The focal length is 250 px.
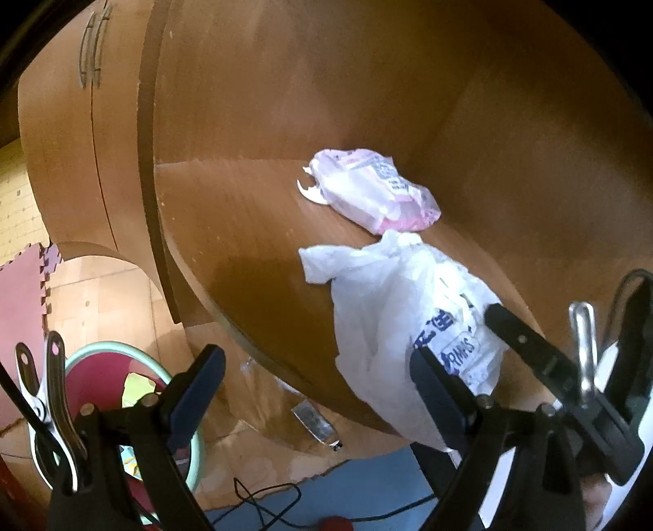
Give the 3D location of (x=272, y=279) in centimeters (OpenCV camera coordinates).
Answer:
(-2.7, -0.1, 15.4)

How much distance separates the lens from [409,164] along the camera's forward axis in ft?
1.16

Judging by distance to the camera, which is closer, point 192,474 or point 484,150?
point 192,474

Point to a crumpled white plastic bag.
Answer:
(384, 323)

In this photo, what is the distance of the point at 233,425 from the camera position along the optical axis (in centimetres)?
47.1

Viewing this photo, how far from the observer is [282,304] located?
14.4 cm

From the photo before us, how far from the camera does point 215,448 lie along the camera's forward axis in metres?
0.42

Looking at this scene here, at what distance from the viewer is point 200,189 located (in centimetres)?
18.6

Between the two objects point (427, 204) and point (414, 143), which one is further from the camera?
point (414, 143)

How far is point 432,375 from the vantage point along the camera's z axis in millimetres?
87

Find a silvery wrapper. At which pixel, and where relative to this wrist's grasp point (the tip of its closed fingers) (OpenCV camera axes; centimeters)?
(314, 421), offset (-0.2, 22.6, 28.4)

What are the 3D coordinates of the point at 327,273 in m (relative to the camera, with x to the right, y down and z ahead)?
(0.007, -0.005, 0.157)

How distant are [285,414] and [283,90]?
1.581 feet

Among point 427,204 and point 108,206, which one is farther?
point 108,206

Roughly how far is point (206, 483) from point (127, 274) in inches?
23.25

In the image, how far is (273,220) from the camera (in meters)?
0.19

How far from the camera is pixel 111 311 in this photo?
0.50 m

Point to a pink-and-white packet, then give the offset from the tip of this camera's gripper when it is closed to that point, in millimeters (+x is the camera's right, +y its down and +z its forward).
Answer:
(376, 192), offset (51, -110, 71)

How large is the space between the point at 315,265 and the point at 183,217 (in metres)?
0.10

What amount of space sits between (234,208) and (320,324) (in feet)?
0.37

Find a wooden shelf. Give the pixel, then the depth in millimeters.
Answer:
(245, 245), 164 millimeters
